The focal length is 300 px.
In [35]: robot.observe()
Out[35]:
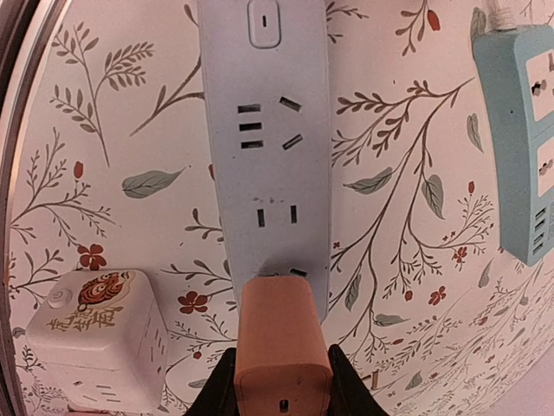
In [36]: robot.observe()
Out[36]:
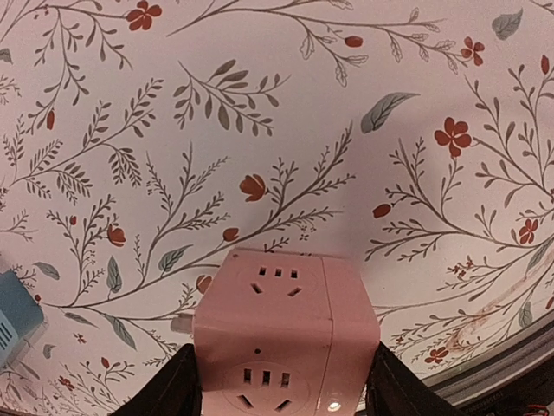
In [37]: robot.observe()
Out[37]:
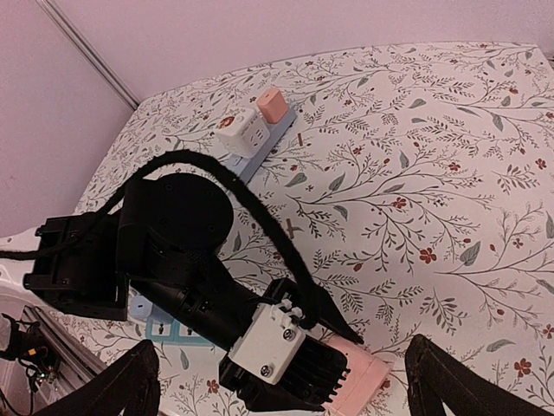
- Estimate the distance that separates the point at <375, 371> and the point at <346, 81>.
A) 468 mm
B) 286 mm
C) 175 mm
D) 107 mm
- A
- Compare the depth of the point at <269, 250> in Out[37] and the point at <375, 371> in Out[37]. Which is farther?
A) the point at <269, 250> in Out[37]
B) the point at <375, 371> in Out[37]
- A
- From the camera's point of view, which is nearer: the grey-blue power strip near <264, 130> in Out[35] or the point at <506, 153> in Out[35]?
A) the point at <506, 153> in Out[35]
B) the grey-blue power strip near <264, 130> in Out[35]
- B
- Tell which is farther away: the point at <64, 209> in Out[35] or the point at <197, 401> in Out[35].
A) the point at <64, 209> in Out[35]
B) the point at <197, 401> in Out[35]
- A
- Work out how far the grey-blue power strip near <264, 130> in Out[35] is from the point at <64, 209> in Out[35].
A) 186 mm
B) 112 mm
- B
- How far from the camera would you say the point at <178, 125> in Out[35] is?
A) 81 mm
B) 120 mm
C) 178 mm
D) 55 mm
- B
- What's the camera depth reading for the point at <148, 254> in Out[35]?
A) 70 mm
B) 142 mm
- B
